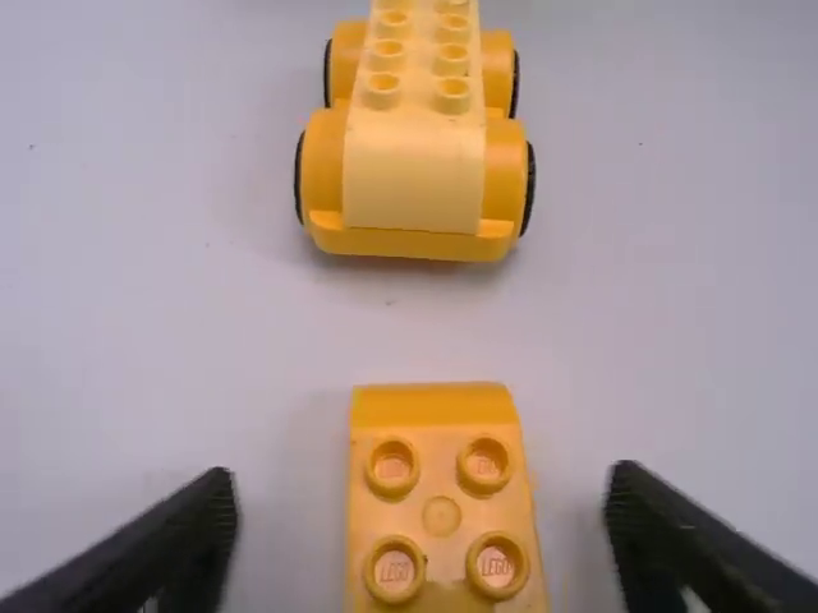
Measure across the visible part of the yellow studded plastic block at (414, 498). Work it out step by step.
Real span ~ 3.1 cm
Endpoints: (349, 498), (531, 498)
Span in the image = 531 - 349 = 182 px
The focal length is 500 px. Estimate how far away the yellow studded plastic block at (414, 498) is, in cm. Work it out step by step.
Distance from the camera = focal length * real span / span in the image = 500 * 3.1 / 182 = 8.5 cm
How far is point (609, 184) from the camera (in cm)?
16.5
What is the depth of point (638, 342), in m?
0.130
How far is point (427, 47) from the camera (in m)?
0.133
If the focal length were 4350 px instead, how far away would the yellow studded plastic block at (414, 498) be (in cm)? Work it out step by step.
Distance from the camera = focal length * real span / span in the image = 4350 * 3.1 / 182 = 74.1 cm
